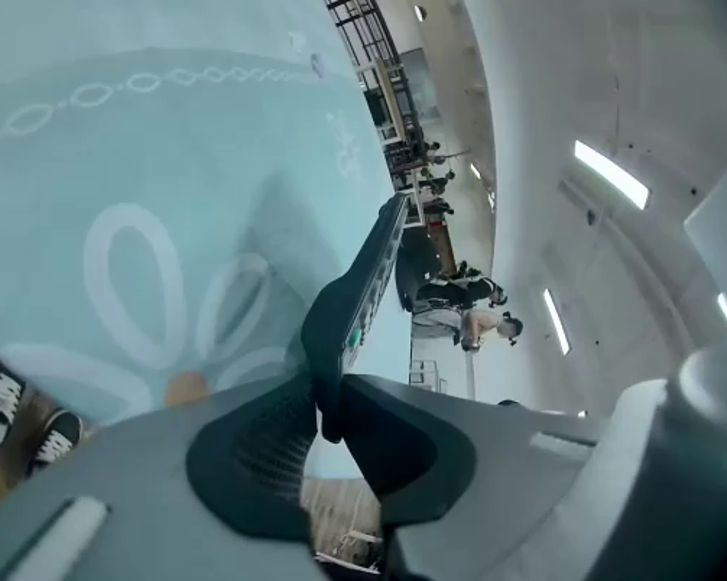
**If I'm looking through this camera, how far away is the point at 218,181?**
9.3 centimetres

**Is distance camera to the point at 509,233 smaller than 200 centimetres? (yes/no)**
no

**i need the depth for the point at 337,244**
23.7 centimetres

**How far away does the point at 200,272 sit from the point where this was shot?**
8.3 centimetres

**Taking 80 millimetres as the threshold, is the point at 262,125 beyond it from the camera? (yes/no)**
yes

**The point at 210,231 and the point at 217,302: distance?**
3.6 centimetres

